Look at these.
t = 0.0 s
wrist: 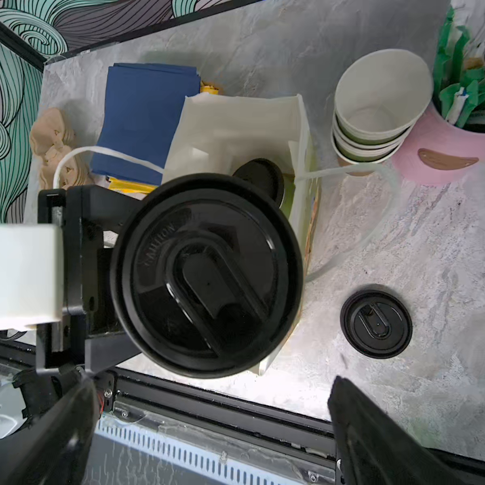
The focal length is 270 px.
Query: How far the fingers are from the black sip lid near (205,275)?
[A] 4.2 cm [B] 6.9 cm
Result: A
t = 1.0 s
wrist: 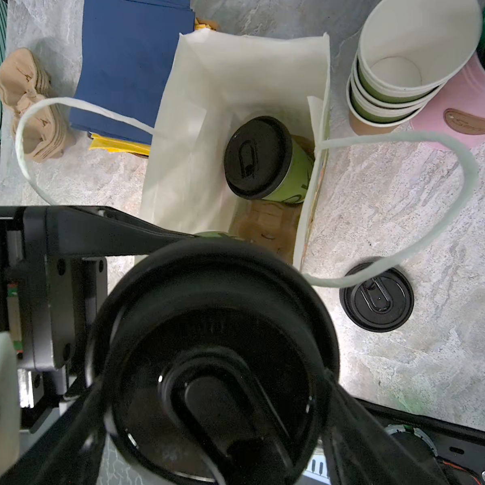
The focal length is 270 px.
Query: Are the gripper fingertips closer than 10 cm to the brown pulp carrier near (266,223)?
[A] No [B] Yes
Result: A
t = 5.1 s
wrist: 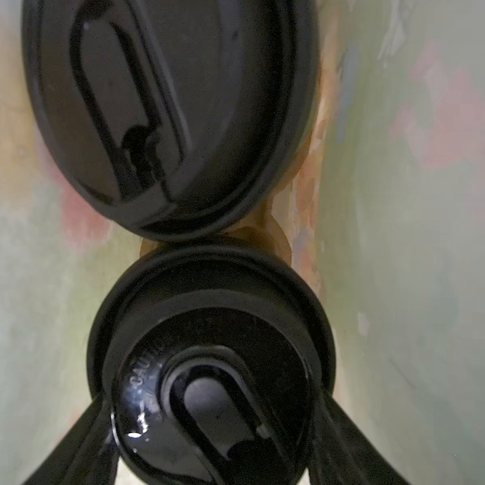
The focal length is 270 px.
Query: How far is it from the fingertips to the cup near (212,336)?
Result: 2.8 cm
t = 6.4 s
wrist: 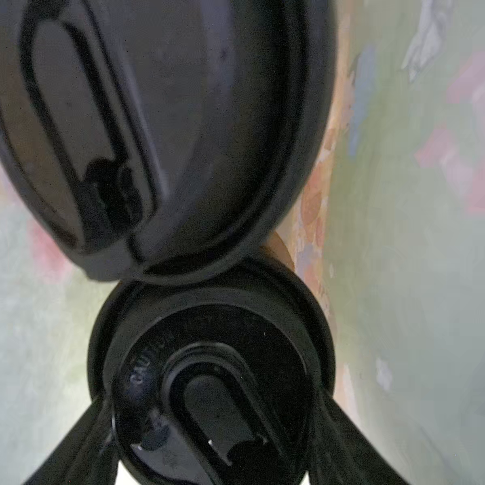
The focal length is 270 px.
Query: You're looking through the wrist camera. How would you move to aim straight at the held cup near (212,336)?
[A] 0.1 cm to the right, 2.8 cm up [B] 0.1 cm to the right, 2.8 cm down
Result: A
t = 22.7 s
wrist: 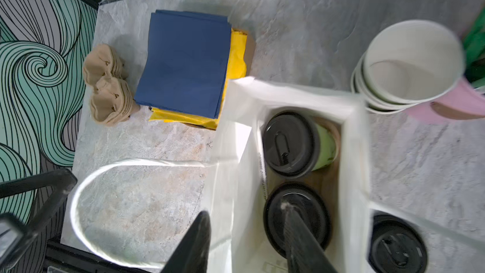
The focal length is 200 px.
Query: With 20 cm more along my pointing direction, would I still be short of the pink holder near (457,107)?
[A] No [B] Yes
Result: A
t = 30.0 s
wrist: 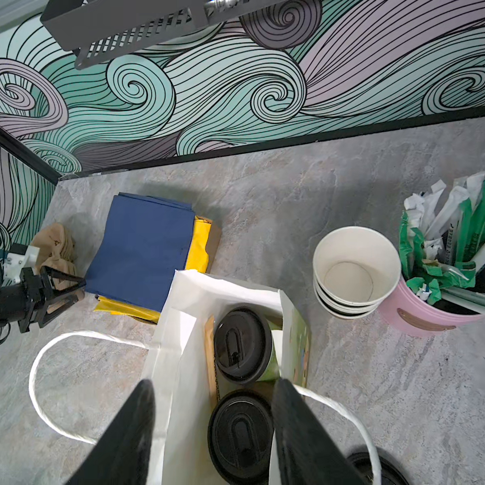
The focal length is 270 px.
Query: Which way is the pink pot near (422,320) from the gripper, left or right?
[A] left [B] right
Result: B
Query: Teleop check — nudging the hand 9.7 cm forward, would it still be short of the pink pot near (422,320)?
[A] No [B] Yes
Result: B
